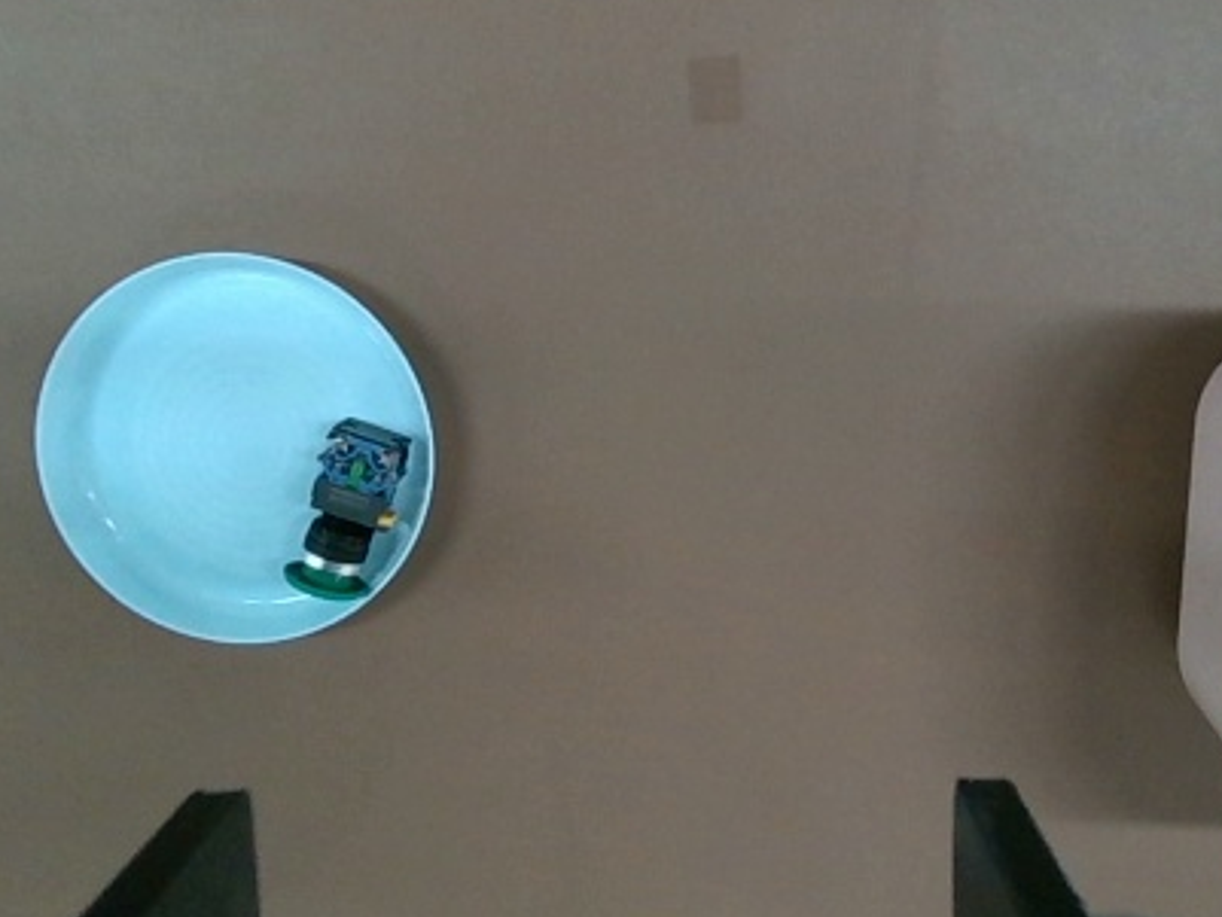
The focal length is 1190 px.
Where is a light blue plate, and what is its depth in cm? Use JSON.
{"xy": [193, 397], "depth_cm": 55.5}
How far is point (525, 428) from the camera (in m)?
0.558
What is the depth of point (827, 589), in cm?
56.8
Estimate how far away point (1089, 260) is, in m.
0.544
